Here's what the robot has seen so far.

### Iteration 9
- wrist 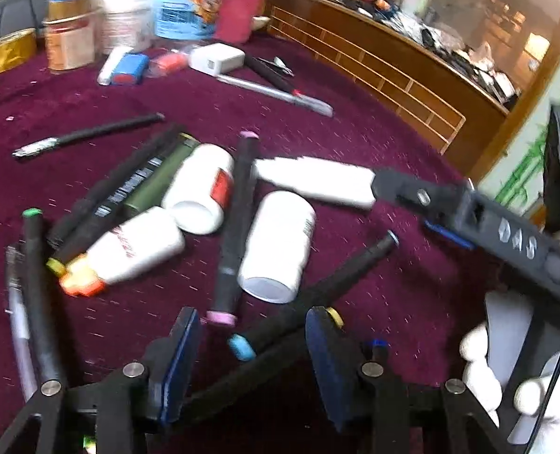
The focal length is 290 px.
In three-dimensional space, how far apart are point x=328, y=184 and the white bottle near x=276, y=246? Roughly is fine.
81 millimeters
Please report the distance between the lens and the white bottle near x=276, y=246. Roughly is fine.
156 millimeters
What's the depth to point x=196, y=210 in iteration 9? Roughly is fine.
161 millimeters
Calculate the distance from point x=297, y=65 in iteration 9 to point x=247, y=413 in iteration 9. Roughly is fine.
446 millimeters

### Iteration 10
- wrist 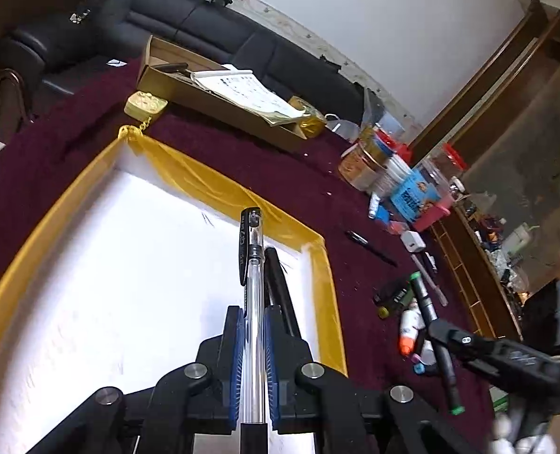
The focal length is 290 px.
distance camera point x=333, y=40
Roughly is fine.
1492 millimeters
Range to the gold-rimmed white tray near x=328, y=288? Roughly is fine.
269 millimeters
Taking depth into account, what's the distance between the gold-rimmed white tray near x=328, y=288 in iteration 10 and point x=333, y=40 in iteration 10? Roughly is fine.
1741 millimeters
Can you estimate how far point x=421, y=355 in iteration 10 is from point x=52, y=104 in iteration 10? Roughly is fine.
1340 millimeters
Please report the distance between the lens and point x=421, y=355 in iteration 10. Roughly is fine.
361 millimeters
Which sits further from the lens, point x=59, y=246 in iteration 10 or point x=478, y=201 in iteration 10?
point x=478, y=201 in iteration 10
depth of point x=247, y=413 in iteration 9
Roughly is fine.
123 millimeters
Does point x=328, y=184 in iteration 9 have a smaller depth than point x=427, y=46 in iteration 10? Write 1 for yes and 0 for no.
1
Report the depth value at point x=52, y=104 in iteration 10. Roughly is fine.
789 millimeters
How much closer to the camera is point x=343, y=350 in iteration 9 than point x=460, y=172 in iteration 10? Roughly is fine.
503 millimeters
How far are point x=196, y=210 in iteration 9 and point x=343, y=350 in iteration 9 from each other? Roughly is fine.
112 millimeters
